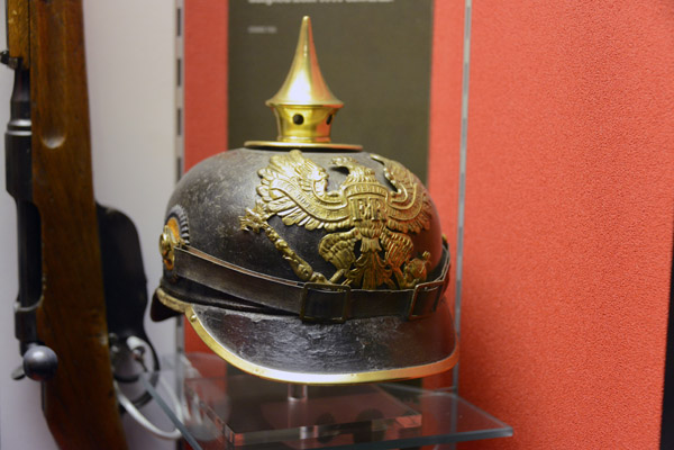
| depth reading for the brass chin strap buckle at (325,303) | 33.3 inches |
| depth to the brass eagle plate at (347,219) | 33.4 inches |
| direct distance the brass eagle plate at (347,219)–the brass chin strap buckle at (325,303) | 2.5 inches |
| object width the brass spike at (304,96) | 2.4 inches |
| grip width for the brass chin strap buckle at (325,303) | 1.4 inches |
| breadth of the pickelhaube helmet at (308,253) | 7.7 inches |
